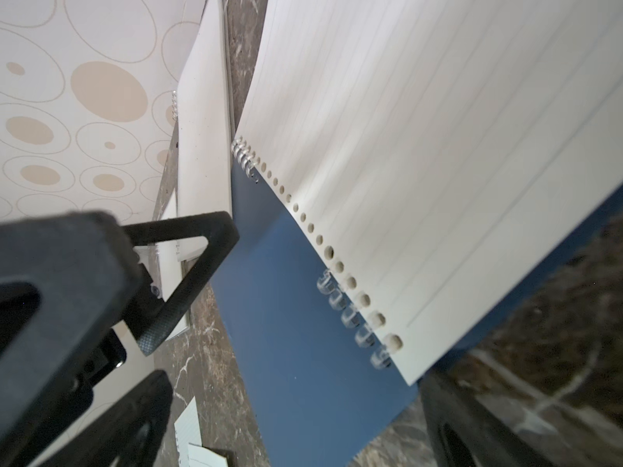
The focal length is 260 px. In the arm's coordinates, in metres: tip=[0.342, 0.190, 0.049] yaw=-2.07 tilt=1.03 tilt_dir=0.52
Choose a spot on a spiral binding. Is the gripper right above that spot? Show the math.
Spiral binding: at (242, 153)
Where the gripper would land: (367, 354)
Error right in the image ≈ -0.133 m
Error up in the image ≈ 0.113 m
Image right, in the arm's axes = (cos(yaw), sin(yaw)) = (cos(-2.07), sin(-2.07)) = (-0.479, -0.878)
Image up, in the arm's axes = (-sin(yaw), cos(yaw)) = (0.878, -0.479)
Move = error right × image right + error up × image up = -0.133 × (-0.479, -0.878) + 0.113 × (0.878, -0.479) = (0.163, 0.063) m
Target = tip + move = (0.342, 0.190) + (0.163, 0.063) = (0.505, 0.253) m
Length of the move = √(0.163² + 0.063²) = 0.175 m
Lined up (within 0.02 m)? 0.175 ≥ 0.02, so no
